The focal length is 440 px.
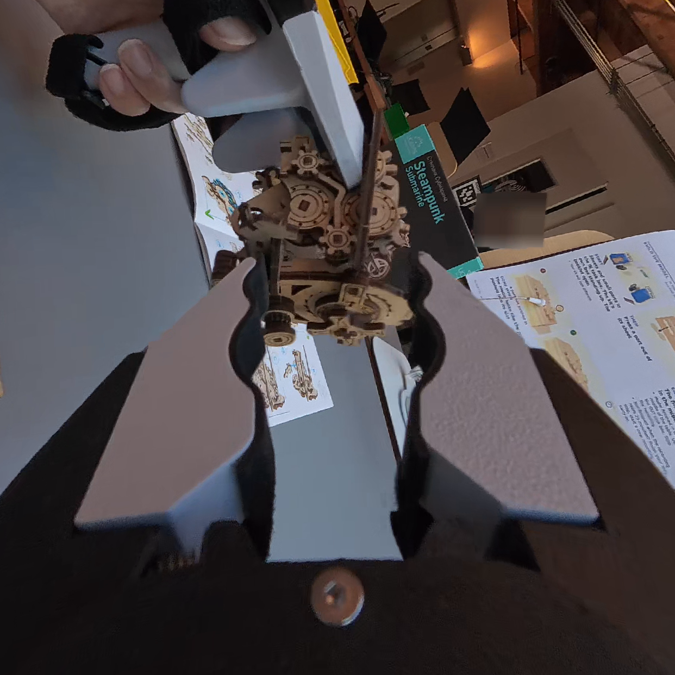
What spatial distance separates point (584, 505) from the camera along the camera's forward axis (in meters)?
0.066

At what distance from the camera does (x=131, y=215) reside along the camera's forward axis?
254mm

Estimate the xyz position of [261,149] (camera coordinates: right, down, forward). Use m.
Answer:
(-0.034, -0.085, 0.186)

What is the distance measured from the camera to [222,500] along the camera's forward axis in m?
0.071

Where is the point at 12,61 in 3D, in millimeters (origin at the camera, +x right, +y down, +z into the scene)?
(-166, -142, 210)

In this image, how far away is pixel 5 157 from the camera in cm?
19.3

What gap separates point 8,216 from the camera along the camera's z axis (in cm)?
18.7

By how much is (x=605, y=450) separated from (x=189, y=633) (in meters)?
0.065

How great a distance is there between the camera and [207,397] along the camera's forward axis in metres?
0.083

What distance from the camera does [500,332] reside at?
9.7cm

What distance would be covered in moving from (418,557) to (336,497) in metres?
0.322

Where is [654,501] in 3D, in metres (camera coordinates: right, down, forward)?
(0.046, 0.023, 0.066)

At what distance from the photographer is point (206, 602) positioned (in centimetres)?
5.4

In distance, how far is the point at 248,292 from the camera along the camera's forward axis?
0.366 feet
